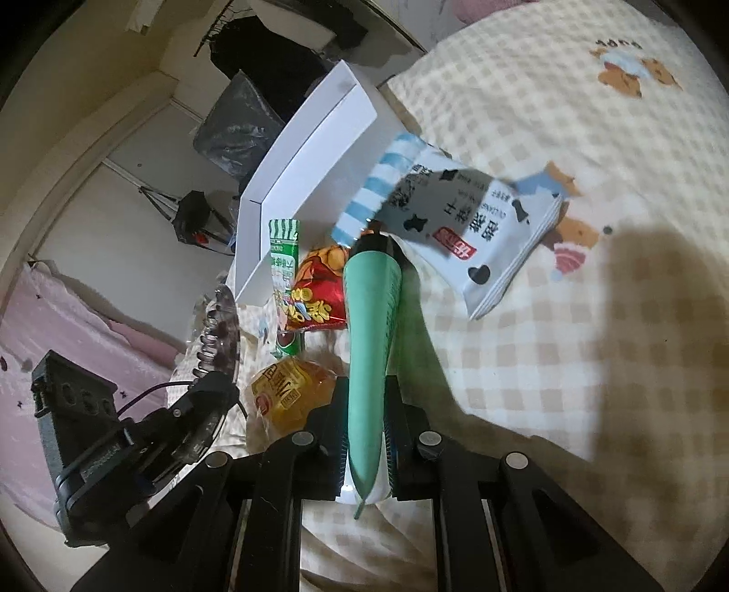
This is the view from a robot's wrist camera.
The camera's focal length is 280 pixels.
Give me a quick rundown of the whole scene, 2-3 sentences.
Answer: The view looks past black gripper hardware at a pale checked cloth printed with cartoon bears. On it are a mint-green tapered item with a dark cap, a blue-striped packet with black spots, a red packet, an orange-gold wrapper and an open white box. Behind are dark items hanging by a pale wall, with a pink cloth off to the left.
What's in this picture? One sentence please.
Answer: A black gripper is in front of a mint-green tube-like object with a dark cap, with several snack-style packets and a white box on a checked cloth with cartoon bears.
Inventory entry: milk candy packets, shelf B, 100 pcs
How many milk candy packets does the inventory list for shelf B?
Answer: 100 pcs
is pixel 216,147 more distant from the lens than the mint-green tube near 369,319
Answer yes or no.
Answer: yes
How much more remote from the camera is pixel 170,169 than pixel 407,349 in mm?
Answer: around 1221 mm
